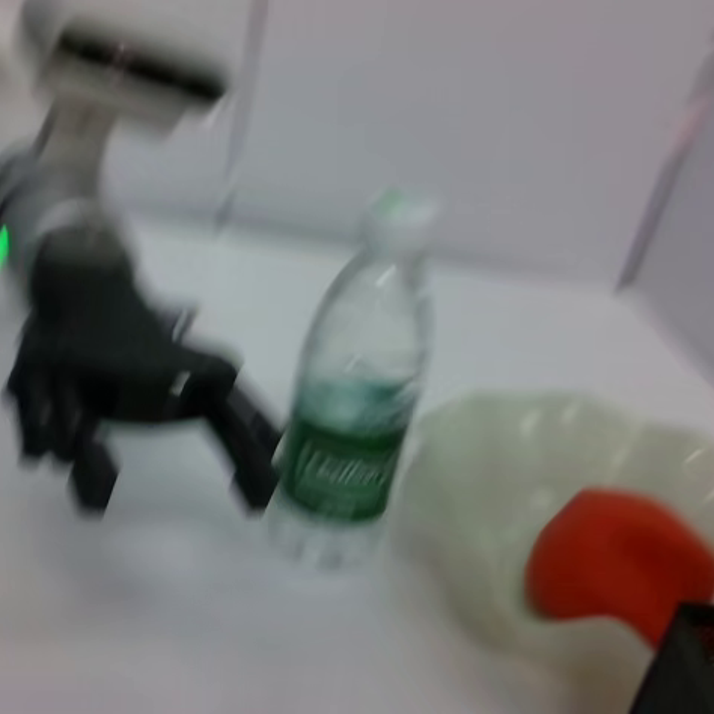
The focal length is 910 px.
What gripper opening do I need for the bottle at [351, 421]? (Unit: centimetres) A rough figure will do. 6 cm wide.
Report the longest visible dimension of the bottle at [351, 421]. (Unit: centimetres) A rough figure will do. I make the bottle at [351, 421] about 18 cm.
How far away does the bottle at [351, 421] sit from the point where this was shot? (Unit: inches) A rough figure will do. That's 16 in.
